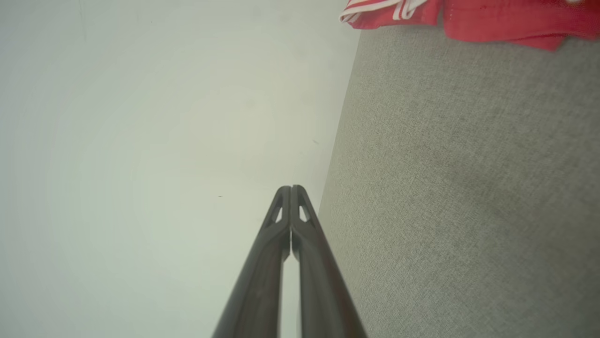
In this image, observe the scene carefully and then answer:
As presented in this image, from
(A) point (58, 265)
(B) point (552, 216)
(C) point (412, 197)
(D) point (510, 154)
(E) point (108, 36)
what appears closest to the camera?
(B) point (552, 216)

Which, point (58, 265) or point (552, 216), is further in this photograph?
point (58, 265)

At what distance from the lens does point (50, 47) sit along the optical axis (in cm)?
37.1

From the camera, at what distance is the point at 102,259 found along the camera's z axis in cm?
51.7

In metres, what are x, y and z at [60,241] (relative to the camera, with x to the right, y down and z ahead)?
(-0.536, 0.123, 0.492)

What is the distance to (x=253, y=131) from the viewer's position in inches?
18.87

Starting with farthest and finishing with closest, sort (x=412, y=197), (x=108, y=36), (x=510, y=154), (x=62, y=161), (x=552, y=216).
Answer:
(x=62, y=161), (x=108, y=36), (x=412, y=197), (x=510, y=154), (x=552, y=216)

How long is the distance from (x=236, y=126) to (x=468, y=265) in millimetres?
438

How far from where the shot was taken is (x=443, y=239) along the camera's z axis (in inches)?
6.71

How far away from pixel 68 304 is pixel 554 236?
879mm

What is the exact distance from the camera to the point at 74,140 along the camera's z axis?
429 mm

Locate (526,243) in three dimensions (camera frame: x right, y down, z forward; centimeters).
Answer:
(12.0, 3.1, 11.8)

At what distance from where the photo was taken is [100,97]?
41.2cm

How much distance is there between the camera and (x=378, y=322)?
9.38 inches

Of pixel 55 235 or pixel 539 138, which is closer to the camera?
pixel 539 138

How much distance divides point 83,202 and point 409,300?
61.4 centimetres

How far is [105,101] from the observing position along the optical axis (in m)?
0.415

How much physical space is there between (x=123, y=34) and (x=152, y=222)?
36.6 cm

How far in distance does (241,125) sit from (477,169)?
416mm

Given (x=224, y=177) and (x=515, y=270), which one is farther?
(x=224, y=177)

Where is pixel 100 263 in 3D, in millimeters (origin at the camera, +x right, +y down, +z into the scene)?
(-464, 180, 520)

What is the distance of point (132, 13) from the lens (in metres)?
0.373

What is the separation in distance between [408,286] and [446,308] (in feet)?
0.128
